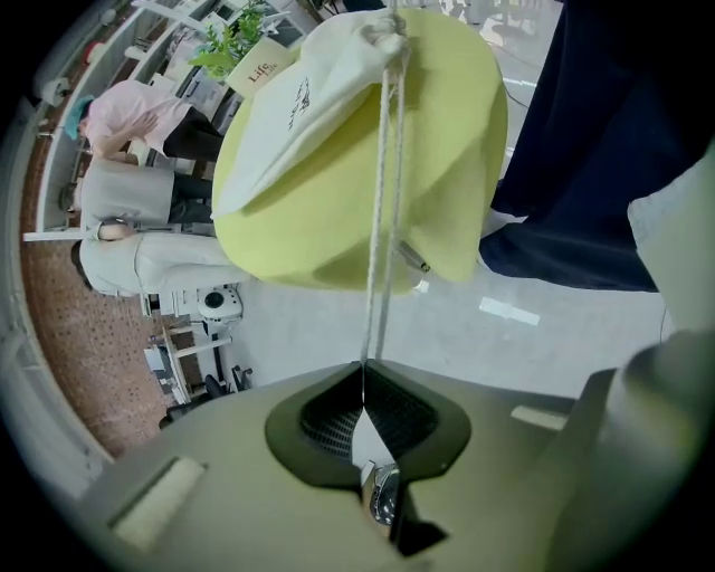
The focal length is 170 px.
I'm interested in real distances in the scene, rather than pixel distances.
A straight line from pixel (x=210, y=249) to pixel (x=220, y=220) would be 98.1 cm long.
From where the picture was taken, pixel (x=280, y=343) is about 124.3 cm away.
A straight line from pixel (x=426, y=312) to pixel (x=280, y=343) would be 113.0 cm long.
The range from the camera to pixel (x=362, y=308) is 89.4 cm.
